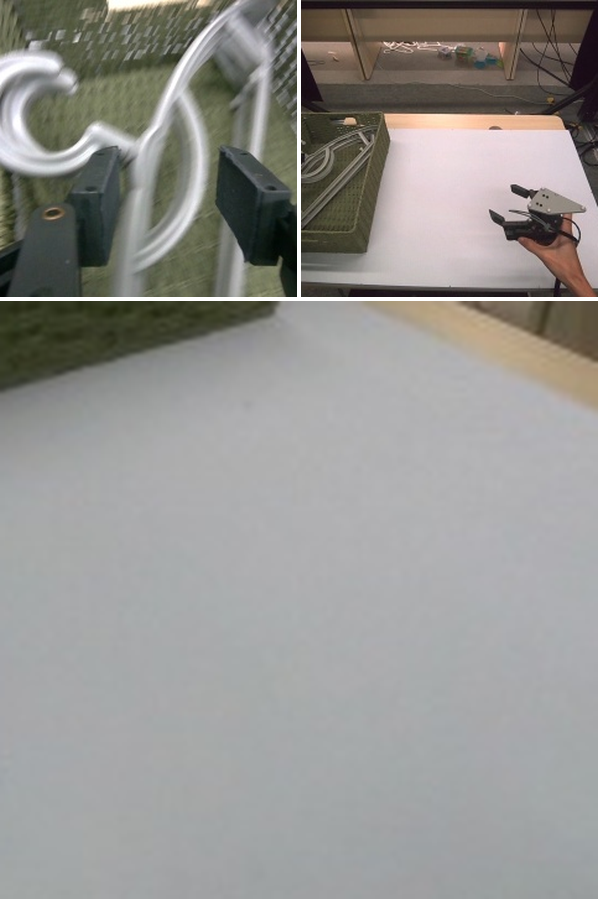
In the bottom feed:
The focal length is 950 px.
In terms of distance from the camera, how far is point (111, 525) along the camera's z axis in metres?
0.354

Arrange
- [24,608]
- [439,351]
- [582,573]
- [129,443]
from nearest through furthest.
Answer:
[24,608] < [582,573] < [129,443] < [439,351]

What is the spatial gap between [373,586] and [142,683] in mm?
96

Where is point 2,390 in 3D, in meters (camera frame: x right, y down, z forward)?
(-0.137, -0.097, 0.424)

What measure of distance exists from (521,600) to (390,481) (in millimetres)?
83

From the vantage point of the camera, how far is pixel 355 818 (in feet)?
0.867

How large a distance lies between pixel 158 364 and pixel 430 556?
0.186m

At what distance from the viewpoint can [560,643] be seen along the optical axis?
331mm

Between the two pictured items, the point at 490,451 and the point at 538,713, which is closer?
the point at 538,713

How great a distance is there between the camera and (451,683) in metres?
0.310

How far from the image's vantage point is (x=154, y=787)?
264 millimetres

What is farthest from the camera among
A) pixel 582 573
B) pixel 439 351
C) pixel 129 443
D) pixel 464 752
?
pixel 439 351

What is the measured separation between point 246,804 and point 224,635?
70 mm

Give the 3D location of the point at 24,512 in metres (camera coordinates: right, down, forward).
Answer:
(-0.105, -0.033, 0.354)

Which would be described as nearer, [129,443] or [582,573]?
[582,573]

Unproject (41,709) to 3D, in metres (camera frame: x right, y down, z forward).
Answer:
(-0.077, 0.032, 0.280)

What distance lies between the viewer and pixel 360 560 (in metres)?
0.355

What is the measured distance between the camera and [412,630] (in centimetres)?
32.8

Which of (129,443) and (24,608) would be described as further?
(129,443)

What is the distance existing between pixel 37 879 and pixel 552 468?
28.5 cm

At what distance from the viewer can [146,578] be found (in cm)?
33.4

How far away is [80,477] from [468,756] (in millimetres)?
192

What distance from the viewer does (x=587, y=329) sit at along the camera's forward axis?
199.8 cm
